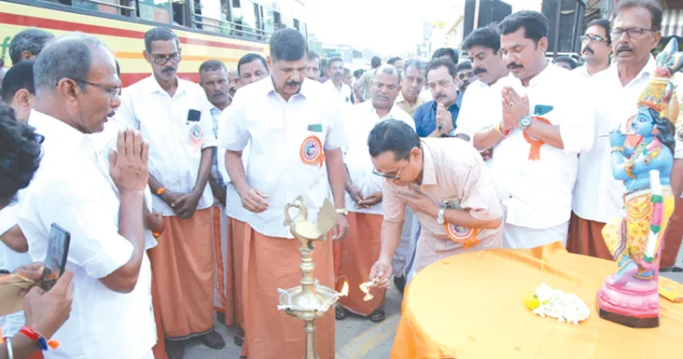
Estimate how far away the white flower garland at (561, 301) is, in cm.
163.8
